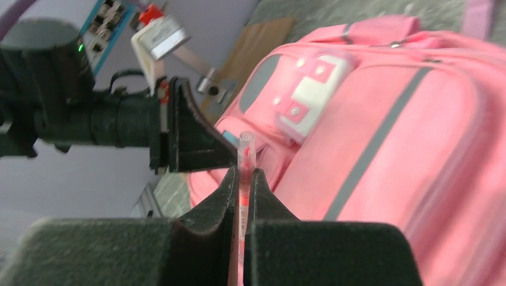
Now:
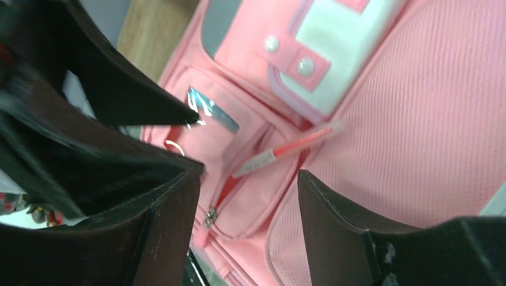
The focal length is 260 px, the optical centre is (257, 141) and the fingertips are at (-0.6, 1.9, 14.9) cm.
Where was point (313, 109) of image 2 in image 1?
[298, 133]
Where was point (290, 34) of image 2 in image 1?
[288, 95]
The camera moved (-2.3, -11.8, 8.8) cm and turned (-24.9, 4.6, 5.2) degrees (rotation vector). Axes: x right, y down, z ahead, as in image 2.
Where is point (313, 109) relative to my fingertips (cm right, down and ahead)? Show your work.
Same point in image 1: (298, 133)
Lens distortion: small
Without the rotation = (298, 133) rotated by (24.9, -4.6, -5.2) degrees = (274, 8)
Parallax in y = 8 - 109 = -101 px
Pixels from centre = 8 - 141 = -133 px
Depth = (focal length · move down - pixels from centre · move ahead) / parallax = (260 · (-11.8) - (-133) · 8.8) / (-101) = (-3068 - (-1170.4)) / (-101) = -1897.6 / (-101) = 18.8 cm
Right of the camera = (x - centre x) · depth / focal length = (313 - 257) · 18.8 / 260 = 4.0 cm
Down from the camera = (y - centre y) · depth / focal length = (109 - 141) · 18.8 / 260 = -2.3 cm
Offset = (right, down, depth) - fingertips = (4.0, -2.3, 18.8) - (-0.6, 1.9, 14.9) = (4.6, -4.2, 3.9) cm
Between the fingers? no
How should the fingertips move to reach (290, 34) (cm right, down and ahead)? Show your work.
Same point in image 1: (288, 95)
Lens distortion: small
Without the rotation = (288, 95) rotated by (24.9, -4.6, -5.2) degrees = (260, -42)
Parallax in y = -42 - 34 = -76 px
Pixels from centre = -42 - 141 = -183 px
Depth = (focal length · move down - pixels from centre · move ahead) / parallax = (260 · (-11.8) - (-183) · 8.8) / (-76) = (-3068 - (-1610.4)) / (-76) = -1457.6 / (-76) = 19.2 cm
Right of the camera = (x - centre x) · depth / focal length = (290 - 257) · 19.2 / 260 = 2.4 cm
Down from the camera = (y - centre y) · depth / focal length = (34 - 141) · 19.2 / 260 = -7.9 cm
Offset = (right, down, depth) - fingertips = (2.4, -7.9, 19.2) - (-0.6, 1.9, 14.9) = (3.0, -9.8, 4.3) cm
Between the fingers? no
